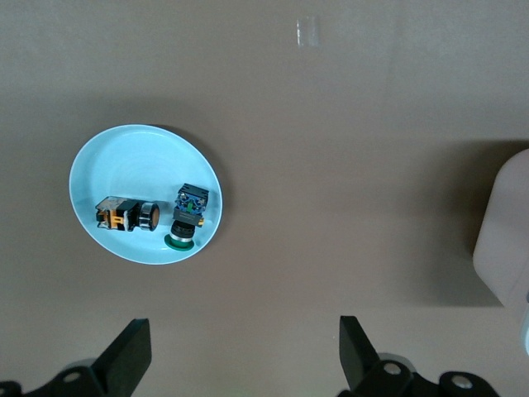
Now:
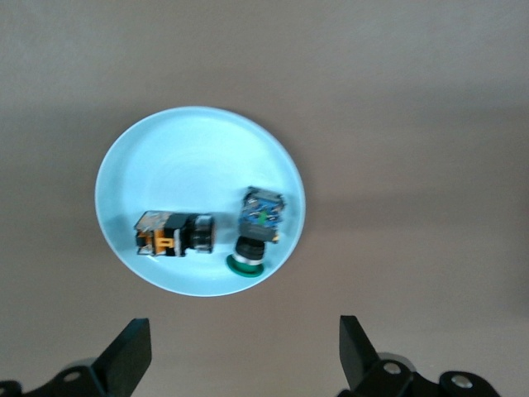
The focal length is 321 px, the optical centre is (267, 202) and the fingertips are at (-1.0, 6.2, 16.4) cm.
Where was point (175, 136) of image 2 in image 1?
[131, 143]
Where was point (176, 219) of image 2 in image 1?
[127, 204]
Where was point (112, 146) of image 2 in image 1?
[83, 148]
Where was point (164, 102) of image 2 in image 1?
[123, 118]
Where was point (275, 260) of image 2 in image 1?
[203, 240]
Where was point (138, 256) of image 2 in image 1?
[98, 229]
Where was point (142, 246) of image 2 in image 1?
[101, 221]
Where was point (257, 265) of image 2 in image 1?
[188, 242]
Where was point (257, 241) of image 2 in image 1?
[187, 225]
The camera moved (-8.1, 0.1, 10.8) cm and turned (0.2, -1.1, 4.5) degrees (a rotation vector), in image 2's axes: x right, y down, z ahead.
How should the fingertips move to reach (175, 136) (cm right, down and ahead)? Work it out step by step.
Same point in image 1: (131, 143)
Lens distortion: small
With the camera's turn undone = (131, 143) rotated by (-0.2, 1.1, -4.5) degrees = (134, 155)
Shift in x = 134 − 175 = -41 px
Pixels from centre = 134 − 267 = -133 px
Depth = (focal length × move right − pixels from centre × move ahead) / shift = (321 × (-8.1) − (-133) × 10.8) / (-41) = (-2600.1 − (-1436.4)) / (-41) = -1163.7 / (-41) = 28.4 cm
Right of the camera = (x − centre x) × depth / focal length = (175 − 267) × 28.4 / 321 = -8.1 cm
Down from the camera = (y − centre y) × depth / focal length = (136 − 202) × 28.4 / 321 = -5.8 cm
Offset = (right, down, depth) − fingertips = (-8.1, -5.8, 28.4) − (-1.0, 6.2, 16.4) = (-7.1, -12.0, 12.0) cm
Would the fingertips close on that exact spot? no
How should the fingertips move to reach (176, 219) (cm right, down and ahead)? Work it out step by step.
Same point in image 1: (127, 204)
Lens distortion: small
With the camera's turn undone = (127, 204) rotated by (-0.2, 1.1, -4.5) degrees = (135, 216)
Shift in x = 135 − 176 = -41 px
Pixels from centre = 135 − 267 = -132 px
Depth = (focal length × move right − pixels from centre × move ahead) / shift = (321 × (-8.1) − (-132) × 10.8) / (-41) = (-2600.1 − (-1425.6)) / (-41) = -1174.5 / (-41) = 28.6 cm
Right of the camera = (x − centre x) × depth / focal length = (176 − 267) × 28.6 / 321 = -8.1 cm
Down from the camera = (y − centre y) × depth / focal length = (219 − 202) × 28.6 / 321 = 1.5 cm
Offset = (right, down, depth) − fingertips = (-8.1, 1.5, 28.6) − (-1.0, 6.2, 16.4) = (-7.1, -4.7, 12.2) cm
Would the fingertips close on that exact spot? no
